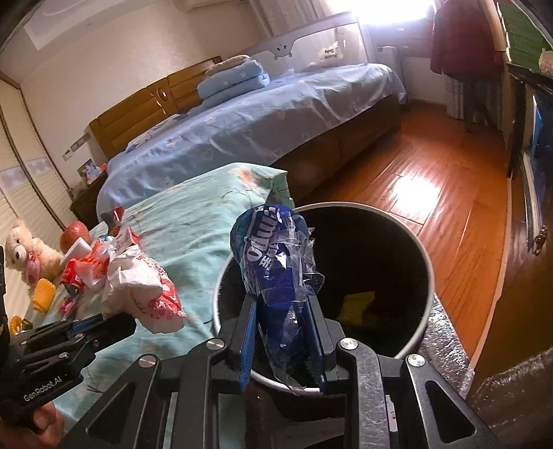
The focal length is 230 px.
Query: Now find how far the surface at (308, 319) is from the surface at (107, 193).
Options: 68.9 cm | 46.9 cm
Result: 68.9 cm
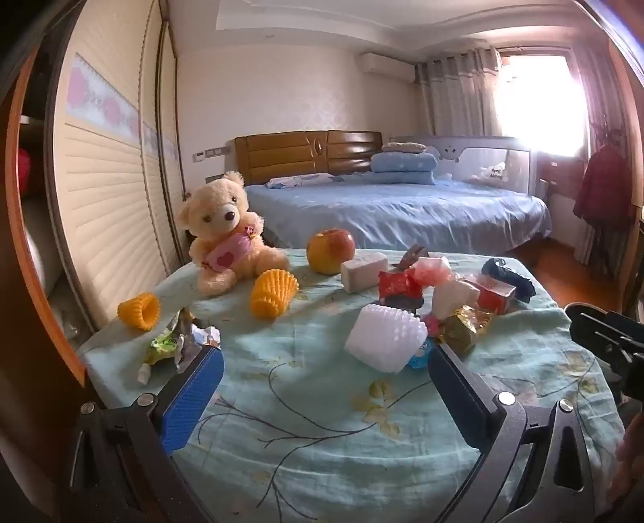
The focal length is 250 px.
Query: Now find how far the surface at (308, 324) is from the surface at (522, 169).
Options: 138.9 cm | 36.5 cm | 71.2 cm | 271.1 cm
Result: 271.1 cm
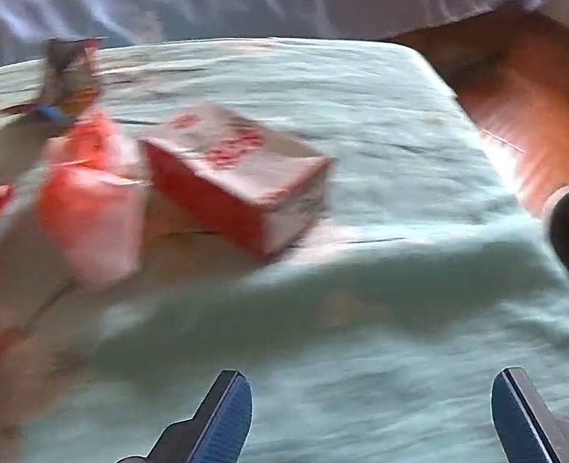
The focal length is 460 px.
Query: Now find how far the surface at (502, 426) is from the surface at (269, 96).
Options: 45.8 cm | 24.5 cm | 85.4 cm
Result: 24.5 cm
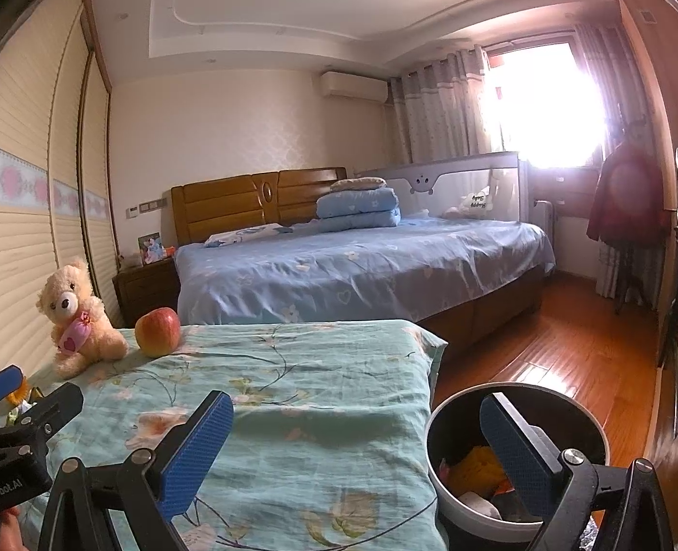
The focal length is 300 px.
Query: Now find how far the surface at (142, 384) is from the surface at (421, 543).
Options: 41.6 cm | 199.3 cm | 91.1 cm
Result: 41.6 cm
